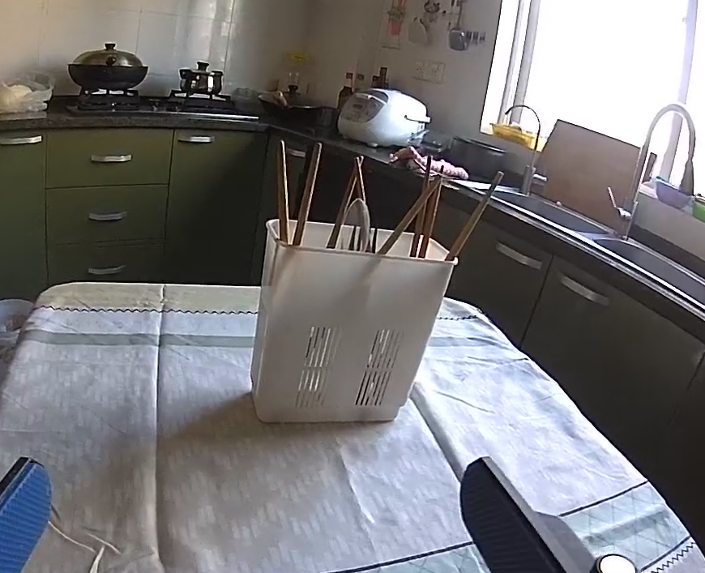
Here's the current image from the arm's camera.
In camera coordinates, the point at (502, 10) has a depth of 165.3 cm.
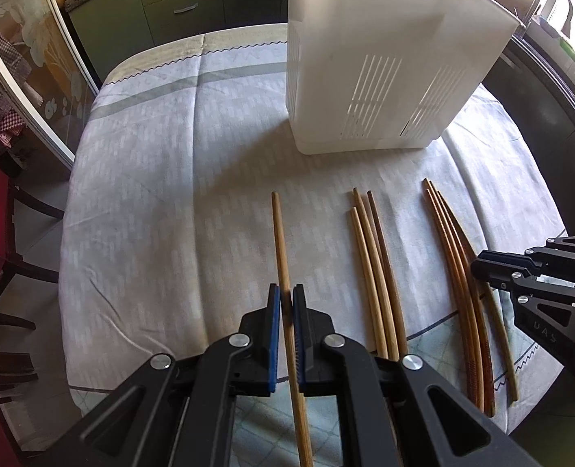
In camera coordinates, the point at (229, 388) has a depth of 6.3 cm.
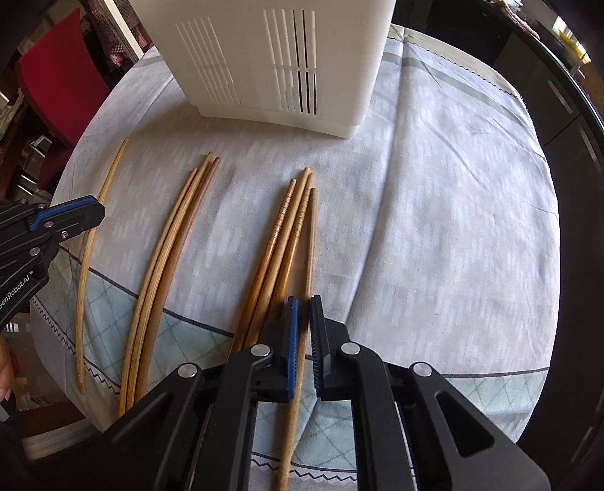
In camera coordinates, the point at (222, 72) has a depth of 10.7 cm.
